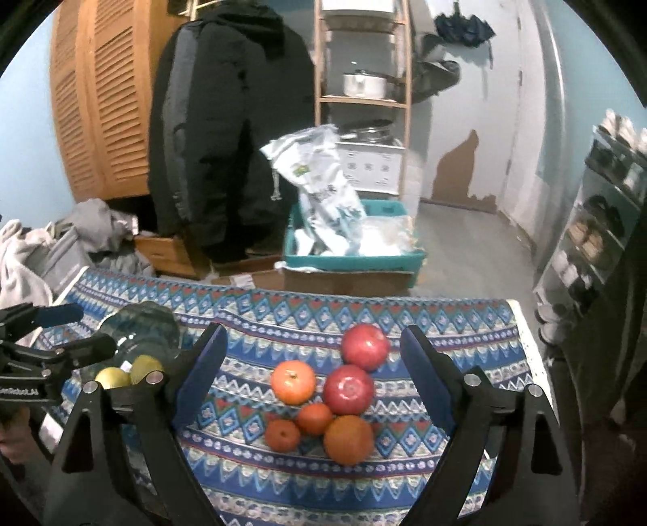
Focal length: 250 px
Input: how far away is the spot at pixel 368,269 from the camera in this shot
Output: 23.5 inches.
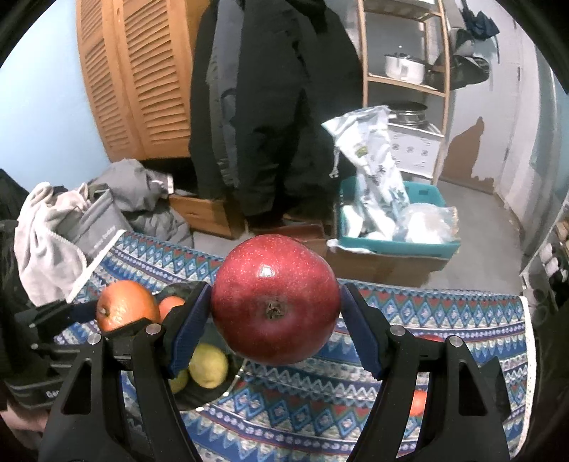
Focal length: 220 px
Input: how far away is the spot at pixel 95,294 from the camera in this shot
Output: 15.6 inches.
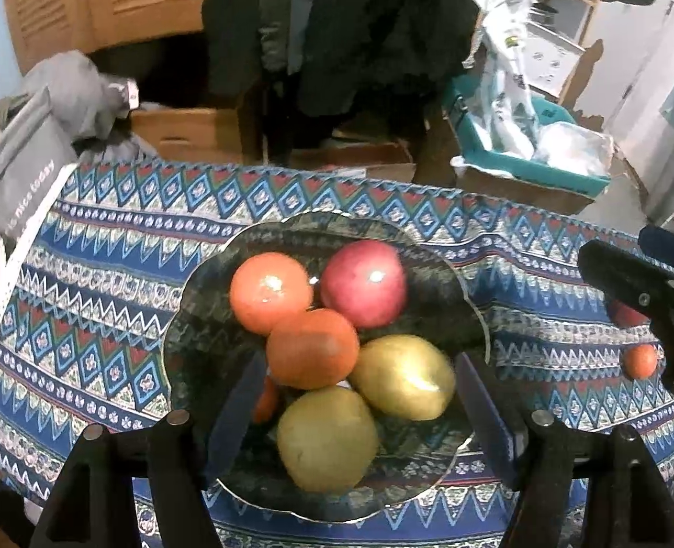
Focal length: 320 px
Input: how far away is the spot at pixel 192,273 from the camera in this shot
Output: 9.5 inches.
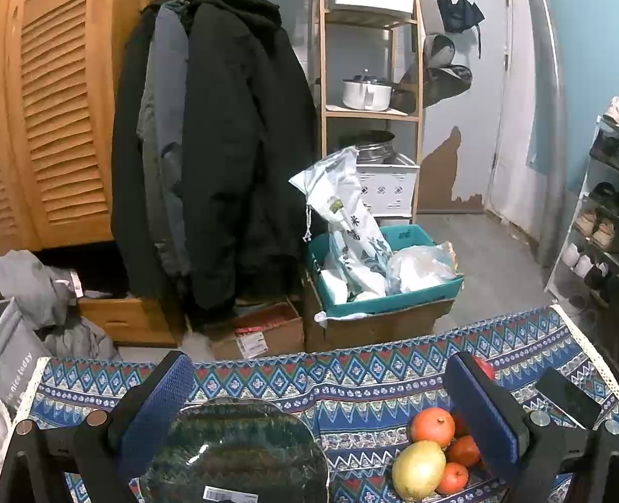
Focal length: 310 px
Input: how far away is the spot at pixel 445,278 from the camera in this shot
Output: 27.2 inches.
